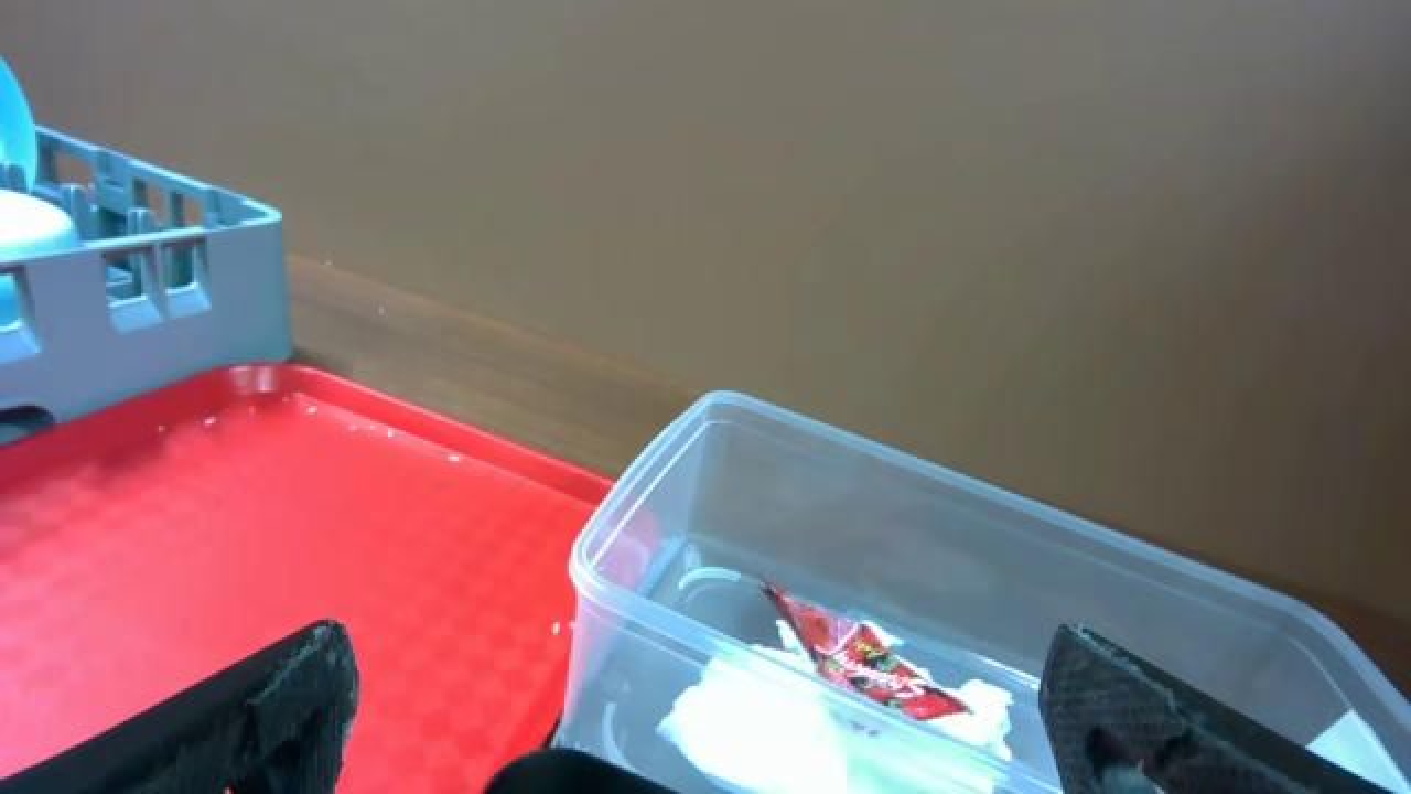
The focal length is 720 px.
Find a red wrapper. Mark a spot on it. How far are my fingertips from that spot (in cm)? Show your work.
Where the fingertips would meet: pixel (697, 657), depth: about 9.5 cm
Red wrapper: pixel (854, 660), depth: about 31.3 cm
Forward = object depth - fingertip depth = 31.3 - 9.5 = 21.8 cm
Right of the fingertips: about 6.8 cm
Down from the fingertips: about 8.2 cm
Straight-line distance = sqrt(forward^2 + right^2 + down^2) = sqrt(21.8^2 + 6.8^2 + 8.2^2) = 24.3 cm
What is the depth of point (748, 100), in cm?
53.9
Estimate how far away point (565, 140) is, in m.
0.584
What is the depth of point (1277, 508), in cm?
56.0
